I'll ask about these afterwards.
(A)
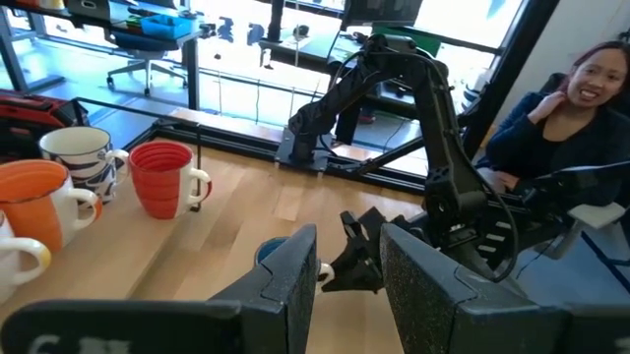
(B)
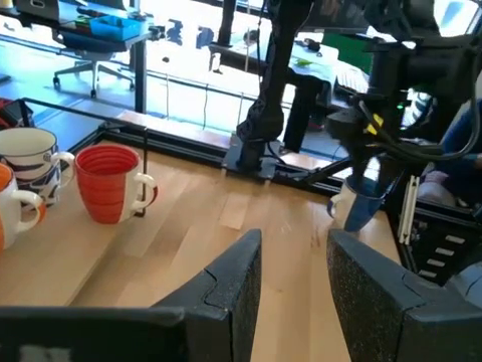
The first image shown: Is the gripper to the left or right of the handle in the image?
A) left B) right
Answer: B
